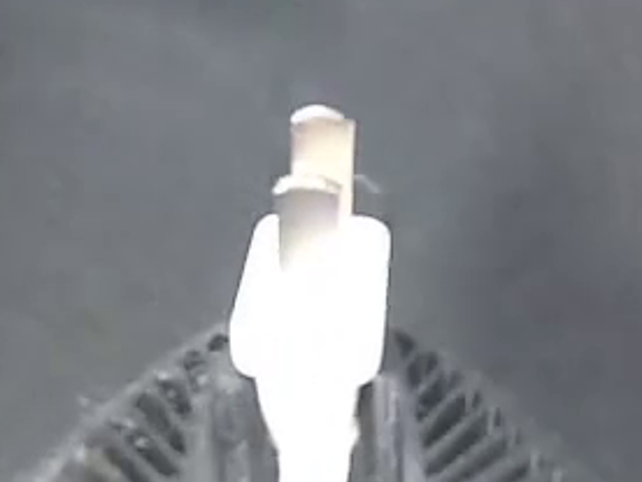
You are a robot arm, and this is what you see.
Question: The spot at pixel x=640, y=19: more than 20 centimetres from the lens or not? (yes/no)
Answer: No

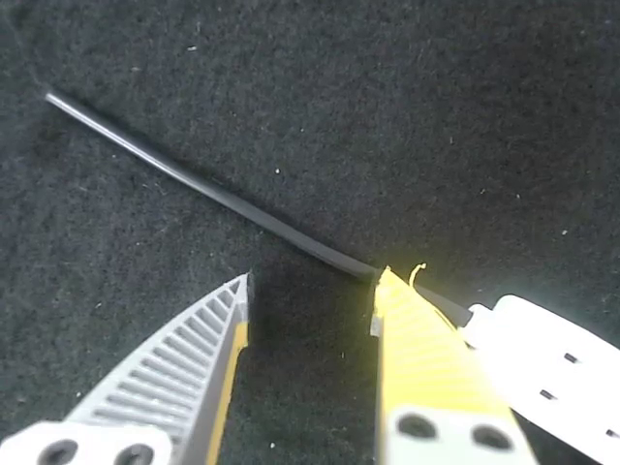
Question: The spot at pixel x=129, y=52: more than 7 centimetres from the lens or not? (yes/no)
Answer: Yes

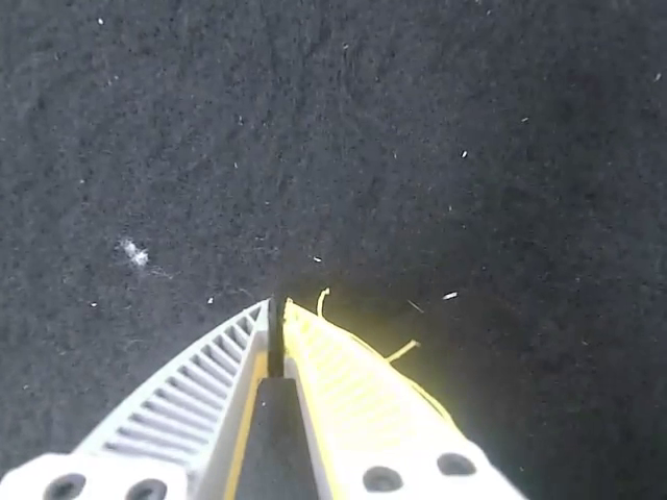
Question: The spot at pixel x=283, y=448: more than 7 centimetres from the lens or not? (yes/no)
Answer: Yes

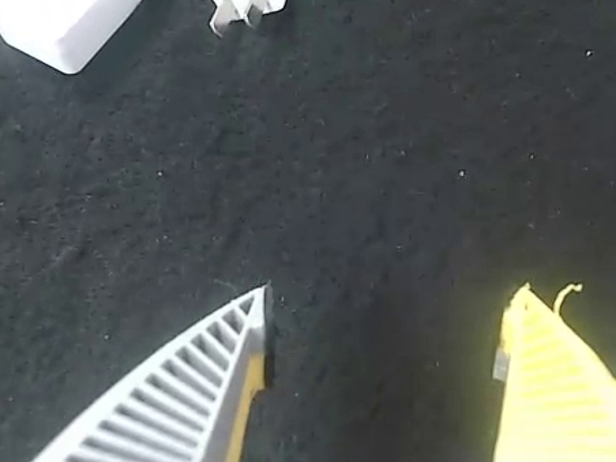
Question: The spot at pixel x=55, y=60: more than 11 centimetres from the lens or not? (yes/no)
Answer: Yes

